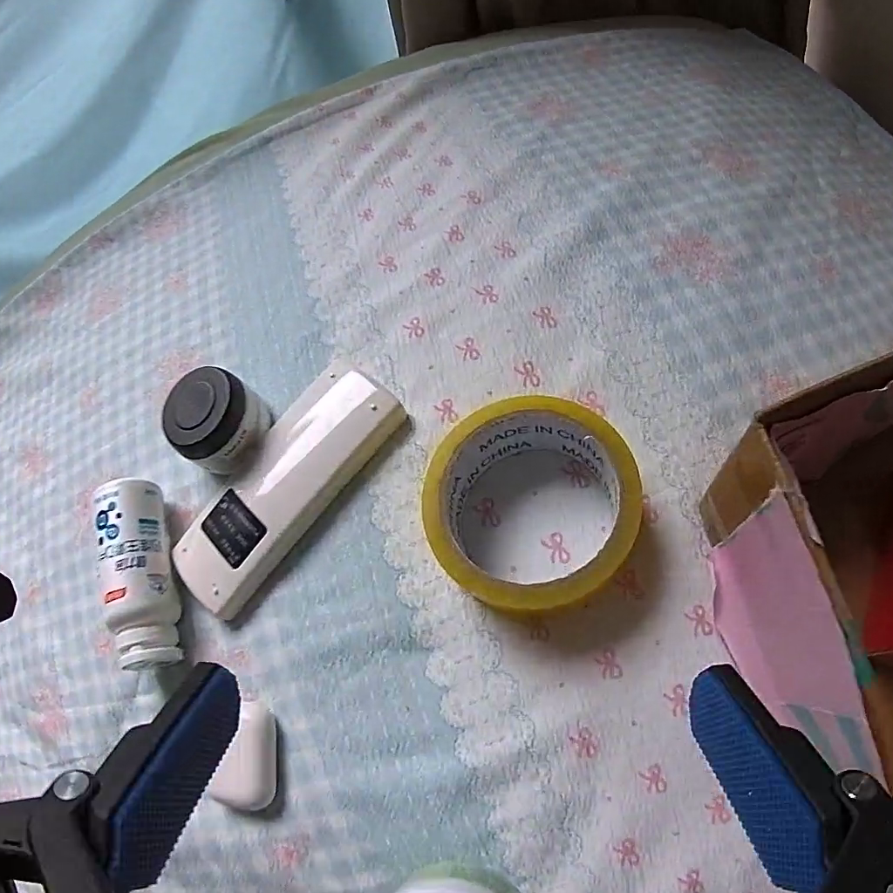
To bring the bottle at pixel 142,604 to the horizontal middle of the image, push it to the right.
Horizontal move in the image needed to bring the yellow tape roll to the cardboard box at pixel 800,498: right.
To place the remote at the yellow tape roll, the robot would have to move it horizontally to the right in the image.
